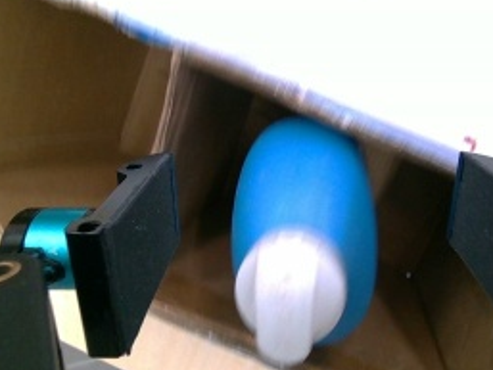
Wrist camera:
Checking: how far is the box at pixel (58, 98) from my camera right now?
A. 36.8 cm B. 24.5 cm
B
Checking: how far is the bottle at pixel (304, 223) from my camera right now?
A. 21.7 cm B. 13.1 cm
B
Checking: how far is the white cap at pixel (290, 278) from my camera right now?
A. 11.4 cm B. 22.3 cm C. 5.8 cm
A
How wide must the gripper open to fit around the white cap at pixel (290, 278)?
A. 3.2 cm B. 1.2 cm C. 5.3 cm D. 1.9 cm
A
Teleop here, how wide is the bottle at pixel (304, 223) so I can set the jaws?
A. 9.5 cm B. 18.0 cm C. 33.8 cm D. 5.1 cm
D
